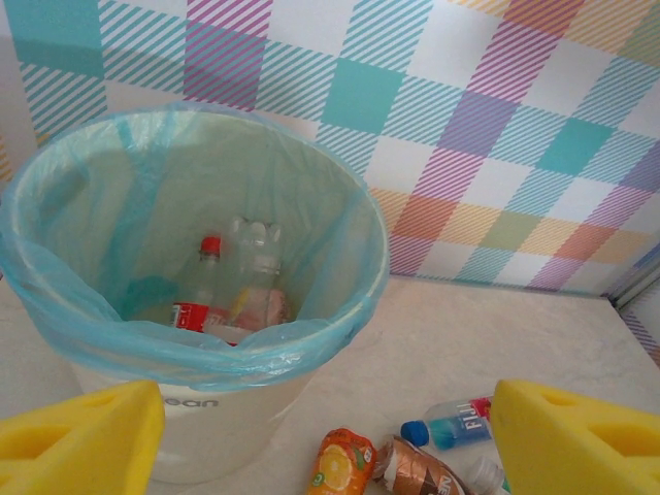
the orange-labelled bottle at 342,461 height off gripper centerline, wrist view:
down by 0.318 meters
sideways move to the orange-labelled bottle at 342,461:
right by 0.020 meters
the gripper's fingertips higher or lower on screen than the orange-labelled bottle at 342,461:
higher
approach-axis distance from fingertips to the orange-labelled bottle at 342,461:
0.217 meters
